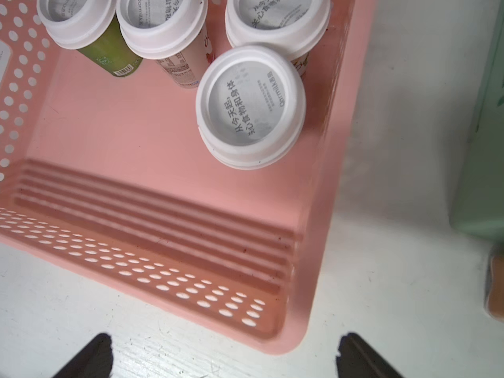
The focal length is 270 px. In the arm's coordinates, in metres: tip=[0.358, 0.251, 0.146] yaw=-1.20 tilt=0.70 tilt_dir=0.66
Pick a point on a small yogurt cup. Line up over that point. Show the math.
Small yogurt cup: at (251, 93)
Where the gripper would land: (257, 301)
Error right in the image: about 0.003 m
Error up in the image: about 0.122 m
Image right, in the arm's axes = (cos(yaw), sin(yaw)) = (cos(-1.20), sin(-1.20)) = (0.362, -0.932)
Image up, in the arm's axes = (-sin(yaw), cos(yaw)) = (0.932, 0.362)
Move = error right * image right + error up * image up = 0.003 * (0.362, -0.932) + 0.122 * (0.932, 0.362) = (0.115, 0.041) m
New position = tip + move = (0.358, 0.251) + (0.115, 0.041) = (0.473, 0.292) m
Length of the move = sqrt(0.115^2 + 0.041^2) = 0.122 m
Already lined up (within 0.02 m)? 0.122 >= 0.02, so no
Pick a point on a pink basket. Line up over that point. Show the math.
Pink basket: at (82, 172)
Where the gripper would land: (257, 301)
Error right in the image: about -0.189 m
Error up in the image: about 0.108 m
Image right, in the arm's axes = (cos(yaw), sin(yaw)) = (cos(-1.20), sin(-1.20)) = (0.362, -0.932)
Image up, in the arm's axes = (-sin(yaw), cos(yaw)) = (0.932, 0.362)
Move = error right * image right + error up * image up = -0.189 * (0.362, -0.932) + 0.108 * (0.932, 0.362) = (0.032, 0.215) m
New position = tip + move = (0.358, 0.251) + (0.032, 0.215) = (0.390, 0.466) m
Length of the move = sqrt(0.032^2 + 0.215^2) = 0.217 m
Already lined up (within 0.02 m)? 0.217 >= 0.02, so no
